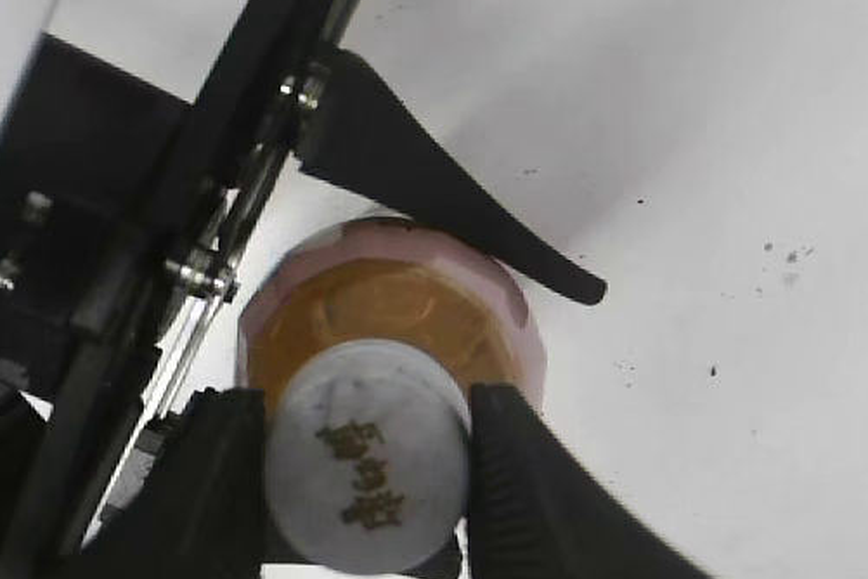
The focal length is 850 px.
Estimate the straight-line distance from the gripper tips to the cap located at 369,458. Around 0.013 metres
